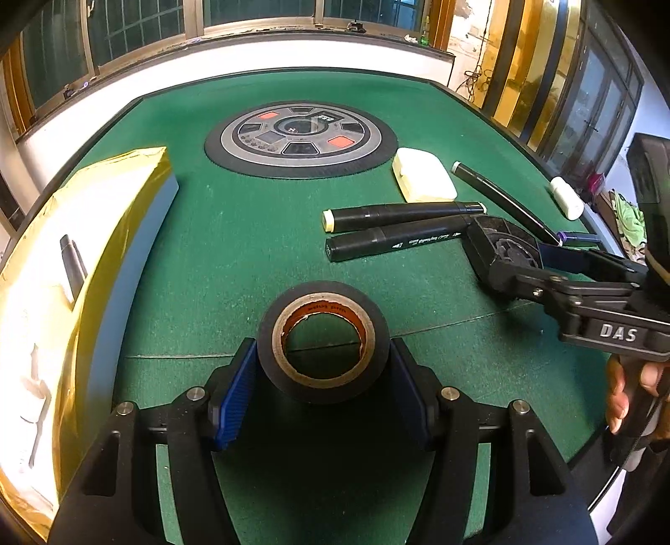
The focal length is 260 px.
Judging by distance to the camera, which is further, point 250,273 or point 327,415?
point 250,273

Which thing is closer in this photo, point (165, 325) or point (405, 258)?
point (165, 325)

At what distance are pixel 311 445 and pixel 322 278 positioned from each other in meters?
0.09

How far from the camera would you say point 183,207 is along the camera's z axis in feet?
0.61

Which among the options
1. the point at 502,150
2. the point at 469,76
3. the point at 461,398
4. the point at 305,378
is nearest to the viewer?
the point at 461,398

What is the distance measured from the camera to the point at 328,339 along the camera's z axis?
0.13 metres

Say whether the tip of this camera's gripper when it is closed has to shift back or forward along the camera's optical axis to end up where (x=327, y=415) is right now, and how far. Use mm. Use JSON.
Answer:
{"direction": "back", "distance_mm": 21}

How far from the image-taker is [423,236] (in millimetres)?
165

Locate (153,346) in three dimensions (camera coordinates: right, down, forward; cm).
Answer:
(-9.6, 4.1, 12.0)

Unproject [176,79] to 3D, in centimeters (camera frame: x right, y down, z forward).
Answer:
(-72.4, -96.7, 84.5)

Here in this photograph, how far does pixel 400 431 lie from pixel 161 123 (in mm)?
488

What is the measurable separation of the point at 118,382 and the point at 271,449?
0.10 meters

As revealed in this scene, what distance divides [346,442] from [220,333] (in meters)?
0.09

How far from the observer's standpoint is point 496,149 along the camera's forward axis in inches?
12.22

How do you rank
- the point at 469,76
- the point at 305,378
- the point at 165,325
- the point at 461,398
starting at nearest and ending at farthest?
the point at 461,398 → the point at 305,378 → the point at 165,325 → the point at 469,76

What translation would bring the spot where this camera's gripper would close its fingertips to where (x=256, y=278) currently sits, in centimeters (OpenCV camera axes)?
(-3.9, -3.3, 2.1)

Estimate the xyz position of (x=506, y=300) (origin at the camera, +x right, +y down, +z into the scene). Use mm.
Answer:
(133, 18, 152)

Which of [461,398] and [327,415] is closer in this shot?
[461,398]

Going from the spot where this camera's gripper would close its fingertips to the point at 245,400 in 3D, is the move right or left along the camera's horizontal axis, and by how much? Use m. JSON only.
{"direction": "left", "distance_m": 0.030}

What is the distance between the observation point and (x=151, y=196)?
0.15 m

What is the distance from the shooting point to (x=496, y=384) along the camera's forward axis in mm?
118

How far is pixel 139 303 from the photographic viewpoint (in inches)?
5.28

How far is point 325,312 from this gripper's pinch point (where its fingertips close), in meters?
0.02

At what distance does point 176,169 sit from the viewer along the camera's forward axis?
0.22m

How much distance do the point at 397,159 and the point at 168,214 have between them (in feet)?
0.66

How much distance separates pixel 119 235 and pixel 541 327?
28.8cm

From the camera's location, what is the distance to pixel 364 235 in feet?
0.51
